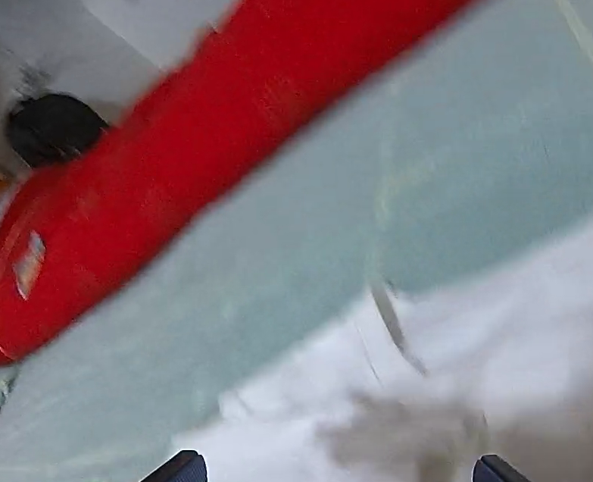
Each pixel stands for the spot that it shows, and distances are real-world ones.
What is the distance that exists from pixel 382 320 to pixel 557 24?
9.14 inches

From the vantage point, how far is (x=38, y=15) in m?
2.073

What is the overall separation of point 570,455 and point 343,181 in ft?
0.948

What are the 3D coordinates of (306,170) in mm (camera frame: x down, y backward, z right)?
(-60, -479, 8)

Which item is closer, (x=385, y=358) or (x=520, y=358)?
(x=520, y=358)

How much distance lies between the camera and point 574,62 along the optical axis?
28.6 cm

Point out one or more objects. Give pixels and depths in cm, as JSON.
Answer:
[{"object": "long red bolster", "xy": [287, 78], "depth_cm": 48.2}, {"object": "sheet", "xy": [476, 131], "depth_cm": 31.9}]

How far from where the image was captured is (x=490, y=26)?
391mm

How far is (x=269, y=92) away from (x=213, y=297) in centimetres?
18.7

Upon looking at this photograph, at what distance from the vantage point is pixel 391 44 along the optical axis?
435 mm

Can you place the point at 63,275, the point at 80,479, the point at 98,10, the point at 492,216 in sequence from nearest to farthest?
1. the point at 492,216
2. the point at 80,479
3. the point at 63,275
4. the point at 98,10

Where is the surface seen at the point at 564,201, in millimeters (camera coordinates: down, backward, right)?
(-21, -231, 117)

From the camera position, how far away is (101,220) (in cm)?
67.6

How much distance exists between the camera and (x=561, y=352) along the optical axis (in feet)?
0.574

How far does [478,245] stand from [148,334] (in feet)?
1.241

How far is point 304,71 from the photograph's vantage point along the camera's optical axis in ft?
1.547

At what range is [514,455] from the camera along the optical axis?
16.4 cm

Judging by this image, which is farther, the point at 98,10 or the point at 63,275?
the point at 98,10
